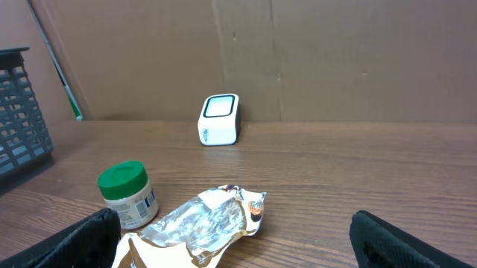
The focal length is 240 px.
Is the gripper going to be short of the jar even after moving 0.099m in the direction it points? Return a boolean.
True
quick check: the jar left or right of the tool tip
Left.
